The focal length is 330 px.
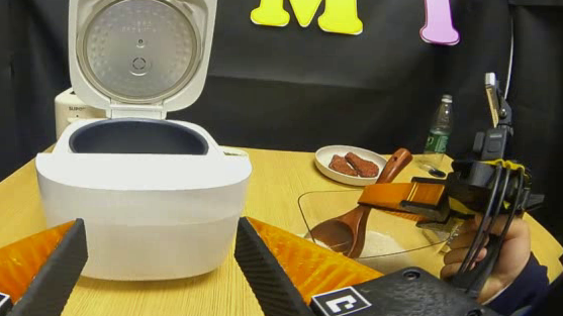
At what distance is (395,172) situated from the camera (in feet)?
1.257

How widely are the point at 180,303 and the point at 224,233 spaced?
11.2cm

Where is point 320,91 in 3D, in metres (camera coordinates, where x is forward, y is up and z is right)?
(0.957, 0.220, 0.124)

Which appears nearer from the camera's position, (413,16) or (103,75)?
(103,75)

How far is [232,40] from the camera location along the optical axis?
845mm

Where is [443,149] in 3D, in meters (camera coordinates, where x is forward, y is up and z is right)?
(0.838, -0.005, 0.465)

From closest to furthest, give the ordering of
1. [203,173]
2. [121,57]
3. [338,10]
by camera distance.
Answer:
1. [203,173]
2. [121,57]
3. [338,10]

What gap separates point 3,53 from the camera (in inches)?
23.92

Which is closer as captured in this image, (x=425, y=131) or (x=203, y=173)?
(x=203, y=173)

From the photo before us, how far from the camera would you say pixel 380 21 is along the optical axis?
3.008ft

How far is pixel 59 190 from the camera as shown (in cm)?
23.3

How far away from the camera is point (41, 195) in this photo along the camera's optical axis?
241 mm

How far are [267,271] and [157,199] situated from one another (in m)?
0.185

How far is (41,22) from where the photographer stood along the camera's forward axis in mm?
644

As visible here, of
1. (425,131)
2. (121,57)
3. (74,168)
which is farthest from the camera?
(425,131)

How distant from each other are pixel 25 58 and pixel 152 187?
81.7cm

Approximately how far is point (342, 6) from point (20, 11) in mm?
984

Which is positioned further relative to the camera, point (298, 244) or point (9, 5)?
point (9, 5)

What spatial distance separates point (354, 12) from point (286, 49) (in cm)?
26.5

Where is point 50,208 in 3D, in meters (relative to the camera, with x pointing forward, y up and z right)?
(0.244, -0.067, -0.206)

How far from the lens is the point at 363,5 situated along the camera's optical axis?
2.934ft

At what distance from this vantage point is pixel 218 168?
1.024 ft

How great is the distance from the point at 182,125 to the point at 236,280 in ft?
0.936
